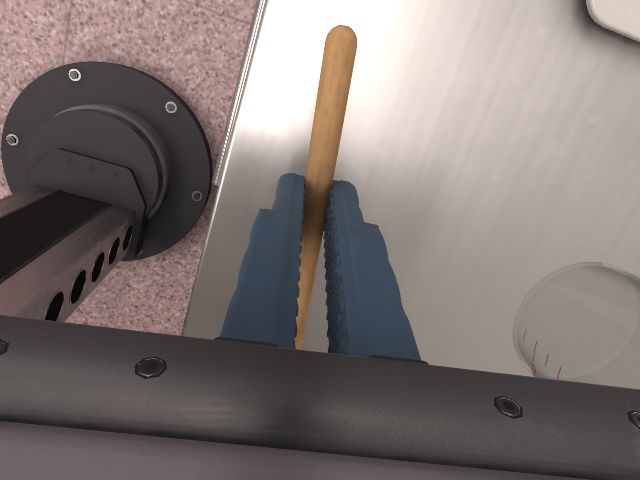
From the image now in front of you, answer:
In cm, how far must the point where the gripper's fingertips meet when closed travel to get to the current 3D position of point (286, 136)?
9.0

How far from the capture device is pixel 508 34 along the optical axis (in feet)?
0.898

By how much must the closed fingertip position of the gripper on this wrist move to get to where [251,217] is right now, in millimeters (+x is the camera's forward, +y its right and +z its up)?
(90, -43, -3)

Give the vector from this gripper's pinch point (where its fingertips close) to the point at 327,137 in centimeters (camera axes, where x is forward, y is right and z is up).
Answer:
(-2.4, 0.6, 2.4)

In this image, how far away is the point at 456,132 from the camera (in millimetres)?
290

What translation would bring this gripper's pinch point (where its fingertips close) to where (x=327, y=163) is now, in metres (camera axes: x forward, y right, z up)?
(-0.019, 0.006, 0.014)

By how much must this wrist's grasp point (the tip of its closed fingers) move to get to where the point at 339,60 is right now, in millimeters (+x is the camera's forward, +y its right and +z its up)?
(-37, 10, 51)

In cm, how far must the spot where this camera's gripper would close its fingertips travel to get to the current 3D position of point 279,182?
2.4

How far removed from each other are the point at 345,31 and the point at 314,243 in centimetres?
8.9

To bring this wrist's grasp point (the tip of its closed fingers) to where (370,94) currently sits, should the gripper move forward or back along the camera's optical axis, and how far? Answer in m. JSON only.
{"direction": "forward", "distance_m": 0.071}

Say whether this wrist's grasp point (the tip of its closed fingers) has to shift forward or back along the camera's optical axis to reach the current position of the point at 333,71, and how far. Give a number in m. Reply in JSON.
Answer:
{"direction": "back", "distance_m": 0.035}

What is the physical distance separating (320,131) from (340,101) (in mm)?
14

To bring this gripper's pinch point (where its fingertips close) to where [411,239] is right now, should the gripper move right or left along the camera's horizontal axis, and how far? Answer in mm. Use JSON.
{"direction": "right", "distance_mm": 66}

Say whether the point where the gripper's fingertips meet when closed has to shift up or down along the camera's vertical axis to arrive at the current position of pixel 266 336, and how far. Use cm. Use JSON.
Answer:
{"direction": "down", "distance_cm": 3.9}

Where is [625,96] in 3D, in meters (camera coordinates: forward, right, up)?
(0.292, 0.199, 0.093)

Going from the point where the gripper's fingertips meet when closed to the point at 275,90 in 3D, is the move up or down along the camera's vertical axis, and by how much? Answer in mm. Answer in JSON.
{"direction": "up", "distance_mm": 73}

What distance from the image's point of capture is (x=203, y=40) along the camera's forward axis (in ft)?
3.431

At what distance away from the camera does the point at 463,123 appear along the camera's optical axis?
0.289 meters

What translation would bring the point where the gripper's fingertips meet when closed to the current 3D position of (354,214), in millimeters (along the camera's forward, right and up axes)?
(-40, 15, -8)
